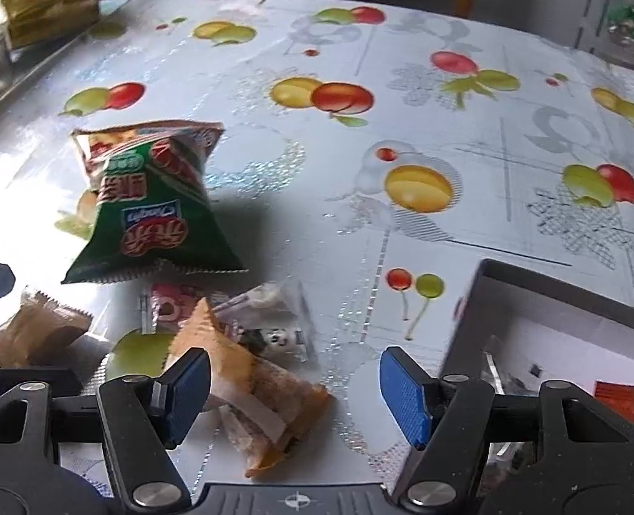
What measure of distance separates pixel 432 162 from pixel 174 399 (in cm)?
32.0

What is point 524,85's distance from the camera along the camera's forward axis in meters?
0.463

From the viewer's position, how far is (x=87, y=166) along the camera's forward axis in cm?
27.3

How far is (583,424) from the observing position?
0.078 m

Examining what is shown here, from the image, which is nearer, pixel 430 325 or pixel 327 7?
pixel 430 325

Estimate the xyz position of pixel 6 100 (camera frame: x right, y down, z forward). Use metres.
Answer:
(-0.344, -0.174, 0.410)

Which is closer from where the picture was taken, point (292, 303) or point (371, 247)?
point (292, 303)

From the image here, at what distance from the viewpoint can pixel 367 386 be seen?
9.93 inches

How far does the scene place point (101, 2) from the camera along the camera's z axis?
0.610 metres

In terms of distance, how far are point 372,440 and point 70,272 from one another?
0.197 metres

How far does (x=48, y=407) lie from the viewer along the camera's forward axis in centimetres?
7.4

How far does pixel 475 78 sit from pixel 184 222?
0.368 meters

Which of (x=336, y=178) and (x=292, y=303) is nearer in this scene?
(x=292, y=303)

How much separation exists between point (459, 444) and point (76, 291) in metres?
0.285

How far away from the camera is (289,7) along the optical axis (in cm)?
57.9

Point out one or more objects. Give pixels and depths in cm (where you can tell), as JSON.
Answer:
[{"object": "bench", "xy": [505, 118], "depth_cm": 42.0}, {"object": "clear wrapper", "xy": [502, 380]}, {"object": "pink-white packet", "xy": [169, 305], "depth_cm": 26.0}]

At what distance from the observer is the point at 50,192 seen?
34.7 centimetres

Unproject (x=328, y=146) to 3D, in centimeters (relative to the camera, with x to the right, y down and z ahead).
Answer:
(1.0, -9.3, 38.3)
